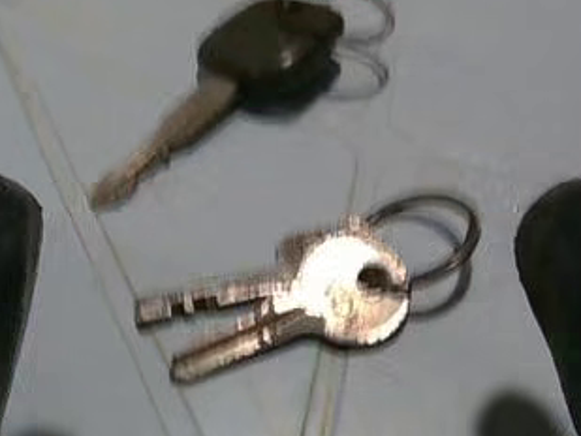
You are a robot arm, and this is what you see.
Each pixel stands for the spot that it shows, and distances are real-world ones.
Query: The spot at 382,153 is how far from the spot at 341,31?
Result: 0.035 m
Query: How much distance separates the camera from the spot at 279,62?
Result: 0.180 m
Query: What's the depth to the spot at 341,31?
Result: 0.189 m
